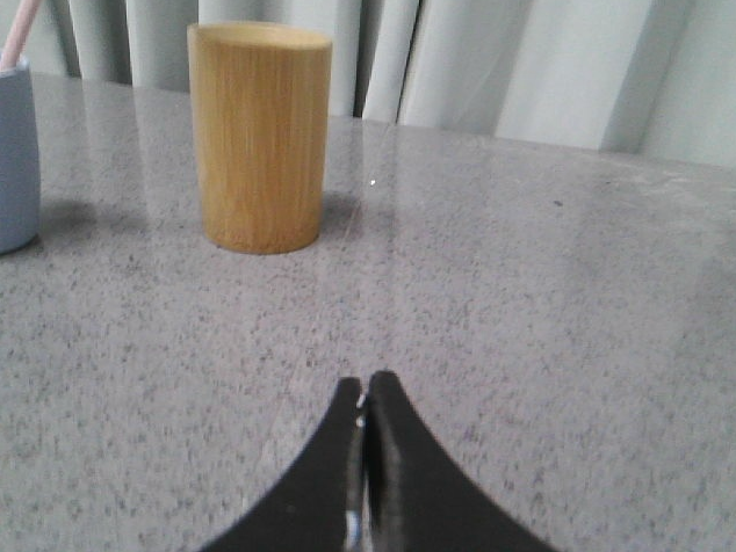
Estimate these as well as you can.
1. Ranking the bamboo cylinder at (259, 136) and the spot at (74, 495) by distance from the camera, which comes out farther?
bamboo cylinder at (259, 136)
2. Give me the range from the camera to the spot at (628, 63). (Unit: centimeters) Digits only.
59.3
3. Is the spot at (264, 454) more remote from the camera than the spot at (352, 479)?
yes
